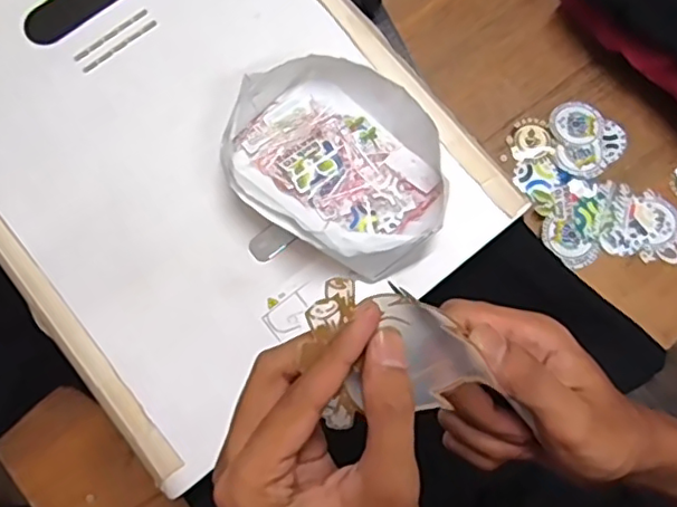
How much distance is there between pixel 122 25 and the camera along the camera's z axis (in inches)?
24.53

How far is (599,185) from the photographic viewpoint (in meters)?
0.750

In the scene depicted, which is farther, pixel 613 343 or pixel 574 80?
pixel 574 80

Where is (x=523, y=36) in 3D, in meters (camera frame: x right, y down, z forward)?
(0.227, -0.267, 0.802)

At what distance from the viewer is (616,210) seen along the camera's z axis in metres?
0.741

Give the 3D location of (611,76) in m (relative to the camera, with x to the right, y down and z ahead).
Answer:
(0.329, -0.213, 0.785)

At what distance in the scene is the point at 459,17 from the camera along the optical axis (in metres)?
0.802

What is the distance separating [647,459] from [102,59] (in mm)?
556

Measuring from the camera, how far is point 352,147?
1.905 ft

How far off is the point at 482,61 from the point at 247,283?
42.4 centimetres

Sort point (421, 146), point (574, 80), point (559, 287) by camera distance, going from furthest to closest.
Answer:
point (574, 80) > point (559, 287) > point (421, 146)

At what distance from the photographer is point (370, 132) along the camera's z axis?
0.584 metres

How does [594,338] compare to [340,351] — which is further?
[594,338]

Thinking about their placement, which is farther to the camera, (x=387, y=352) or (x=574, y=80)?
(x=574, y=80)

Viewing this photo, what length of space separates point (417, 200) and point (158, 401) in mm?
279

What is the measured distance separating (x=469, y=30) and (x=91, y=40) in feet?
1.446

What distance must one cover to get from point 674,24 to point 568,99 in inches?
5.51

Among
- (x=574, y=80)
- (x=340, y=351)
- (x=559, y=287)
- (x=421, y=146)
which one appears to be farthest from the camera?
(x=574, y=80)

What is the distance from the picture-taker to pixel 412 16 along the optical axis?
803 mm

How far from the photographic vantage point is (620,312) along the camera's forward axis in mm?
706

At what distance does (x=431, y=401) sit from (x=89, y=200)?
414mm

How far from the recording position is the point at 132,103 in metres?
0.603

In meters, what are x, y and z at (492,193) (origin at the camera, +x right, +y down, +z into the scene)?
(0.139, -0.054, 0.589)
